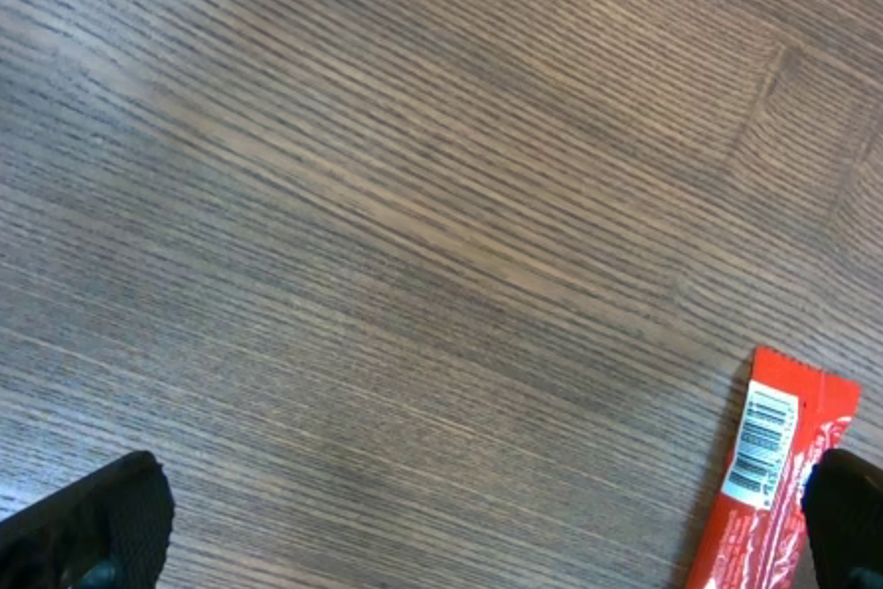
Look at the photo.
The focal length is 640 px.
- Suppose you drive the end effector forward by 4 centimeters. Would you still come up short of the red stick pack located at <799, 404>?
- Yep
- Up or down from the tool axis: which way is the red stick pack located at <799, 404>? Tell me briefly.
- It's down in the gripper's frame.
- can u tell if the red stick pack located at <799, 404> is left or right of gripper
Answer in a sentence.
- In this image, the red stick pack located at <799, 404> sits on the gripper's right.
